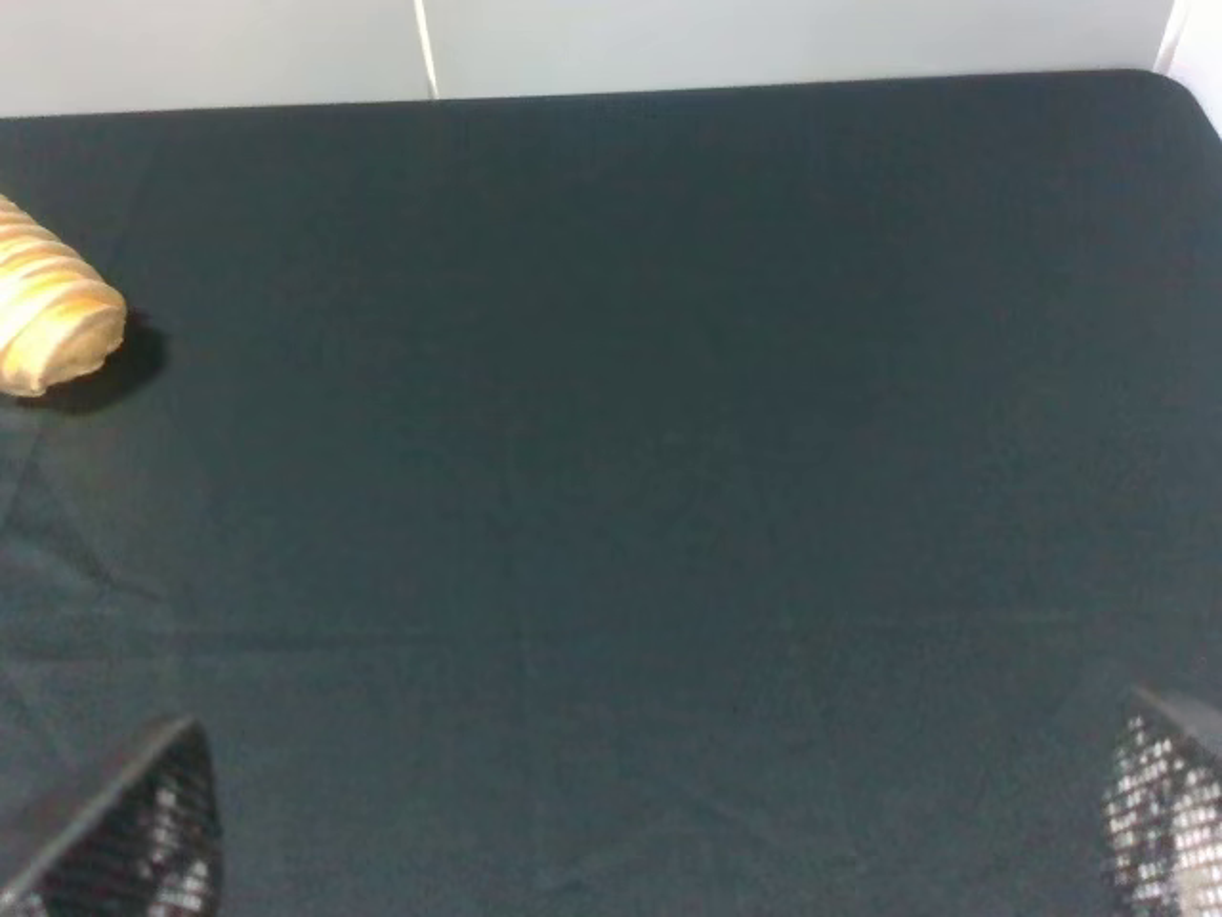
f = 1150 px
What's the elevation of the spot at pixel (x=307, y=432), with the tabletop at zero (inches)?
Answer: 0.0 in
